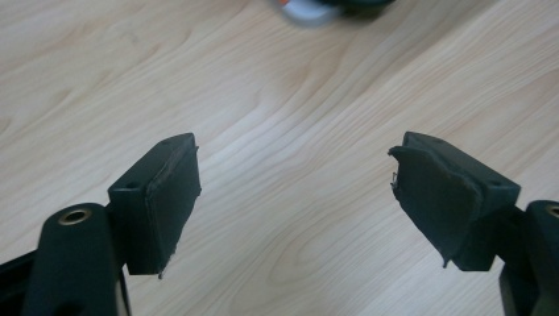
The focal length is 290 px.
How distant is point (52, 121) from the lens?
9.10 inches

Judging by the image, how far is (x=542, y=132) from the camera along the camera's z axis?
0.745 ft

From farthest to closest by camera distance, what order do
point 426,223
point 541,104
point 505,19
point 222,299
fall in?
point 505,19 > point 541,104 > point 222,299 > point 426,223

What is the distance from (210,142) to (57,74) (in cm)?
15.6

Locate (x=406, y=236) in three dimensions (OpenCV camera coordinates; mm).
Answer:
(87, 54, 195)

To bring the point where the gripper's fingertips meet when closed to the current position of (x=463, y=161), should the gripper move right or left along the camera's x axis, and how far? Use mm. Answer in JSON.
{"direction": "right", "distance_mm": 48}

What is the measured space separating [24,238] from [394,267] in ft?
0.828

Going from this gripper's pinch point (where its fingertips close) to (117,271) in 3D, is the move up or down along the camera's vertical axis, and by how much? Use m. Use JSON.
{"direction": "down", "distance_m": 0.027}

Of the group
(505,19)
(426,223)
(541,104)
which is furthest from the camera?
(505,19)

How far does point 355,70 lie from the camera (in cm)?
25.1

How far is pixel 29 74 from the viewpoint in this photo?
0.818 ft

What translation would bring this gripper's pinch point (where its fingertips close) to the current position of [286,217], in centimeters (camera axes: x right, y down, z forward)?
(0.0, 4.7, 9.3)

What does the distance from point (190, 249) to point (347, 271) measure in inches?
4.15

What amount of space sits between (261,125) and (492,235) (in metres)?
0.177

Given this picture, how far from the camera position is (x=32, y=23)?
0.272 m

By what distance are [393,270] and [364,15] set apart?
23.2 centimetres

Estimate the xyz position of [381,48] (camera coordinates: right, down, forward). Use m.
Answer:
(0.093, -0.101, 0.261)

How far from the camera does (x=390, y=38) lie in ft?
0.870

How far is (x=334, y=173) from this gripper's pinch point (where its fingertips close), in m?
0.113

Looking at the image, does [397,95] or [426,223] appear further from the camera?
[397,95]

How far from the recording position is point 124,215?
72 millimetres

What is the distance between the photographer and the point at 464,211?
0.074m

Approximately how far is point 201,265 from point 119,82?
17.2 centimetres

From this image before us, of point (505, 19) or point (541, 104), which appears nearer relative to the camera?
point (541, 104)

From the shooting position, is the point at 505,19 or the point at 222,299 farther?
the point at 505,19

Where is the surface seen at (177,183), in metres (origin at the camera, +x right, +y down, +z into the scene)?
(-0.032, 0.008, 0.088)

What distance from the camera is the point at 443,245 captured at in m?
0.083
